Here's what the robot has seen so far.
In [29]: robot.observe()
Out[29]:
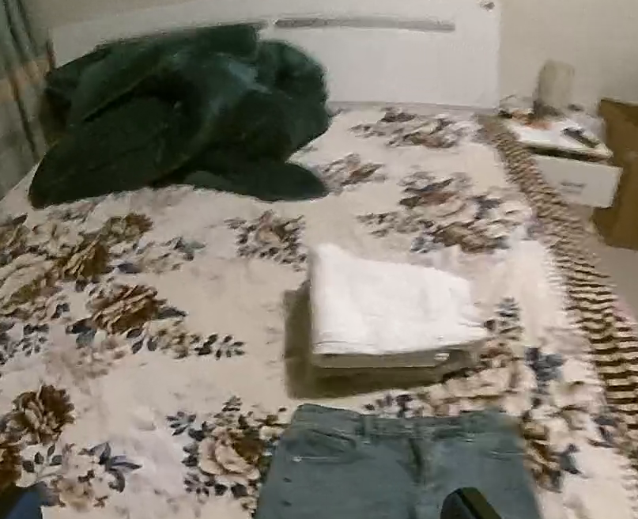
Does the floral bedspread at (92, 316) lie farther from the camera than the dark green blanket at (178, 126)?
no

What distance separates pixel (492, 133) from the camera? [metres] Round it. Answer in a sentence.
I'd estimate 1.7 meters.

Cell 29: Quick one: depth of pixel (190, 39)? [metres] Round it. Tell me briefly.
Roughly 1.5 meters.

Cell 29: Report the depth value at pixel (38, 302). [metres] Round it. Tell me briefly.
1.0 meters, roughly.

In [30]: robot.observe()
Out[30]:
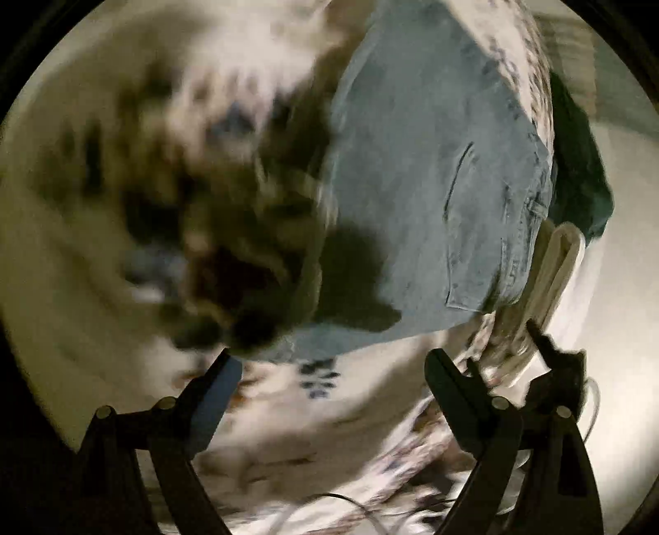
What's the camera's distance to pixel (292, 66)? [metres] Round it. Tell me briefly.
Close to 0.1 meters.

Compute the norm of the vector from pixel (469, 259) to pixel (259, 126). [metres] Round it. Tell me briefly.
Straight line: 0.2 meters.

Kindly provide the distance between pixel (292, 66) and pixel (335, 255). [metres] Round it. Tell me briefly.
Approximately 0.1 meters.

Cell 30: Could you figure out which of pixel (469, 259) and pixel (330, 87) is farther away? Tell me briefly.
Probably pixel (469, 259).

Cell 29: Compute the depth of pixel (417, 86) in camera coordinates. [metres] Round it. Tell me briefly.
Depth: 1.9 meters.

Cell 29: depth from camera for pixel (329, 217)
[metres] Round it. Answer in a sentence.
Pixel (329, 217) sits about 1.2 meters away.

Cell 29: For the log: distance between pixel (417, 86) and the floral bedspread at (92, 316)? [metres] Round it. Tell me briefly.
Straight line: 1.6 meters.

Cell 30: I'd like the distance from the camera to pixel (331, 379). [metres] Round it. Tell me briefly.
Somewhere near 0.2 meters.

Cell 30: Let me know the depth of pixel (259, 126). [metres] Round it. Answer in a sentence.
That's 0.1 meters.

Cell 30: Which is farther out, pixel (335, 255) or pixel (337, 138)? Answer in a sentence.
My answer is pixel (335, 255).

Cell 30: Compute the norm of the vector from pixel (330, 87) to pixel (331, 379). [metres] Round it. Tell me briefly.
Looks like 0.2 meters.

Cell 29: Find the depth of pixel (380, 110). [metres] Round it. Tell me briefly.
Estimated at 1.9 meters.

